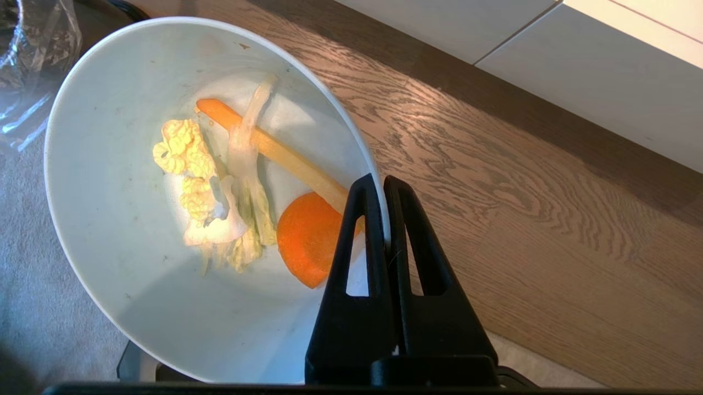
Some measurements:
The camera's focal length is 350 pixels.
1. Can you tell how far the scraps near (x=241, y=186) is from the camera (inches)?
6.1 in.
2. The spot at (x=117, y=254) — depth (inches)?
5.7 in.
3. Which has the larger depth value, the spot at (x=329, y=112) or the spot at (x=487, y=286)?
The spot at (x=487, y=286).
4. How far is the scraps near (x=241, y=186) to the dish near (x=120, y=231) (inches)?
2.1 in.
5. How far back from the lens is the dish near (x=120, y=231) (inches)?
5.8 in.
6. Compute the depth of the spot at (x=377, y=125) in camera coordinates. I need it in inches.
29.9 in.
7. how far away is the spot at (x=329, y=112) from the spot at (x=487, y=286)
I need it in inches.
30.5 in.
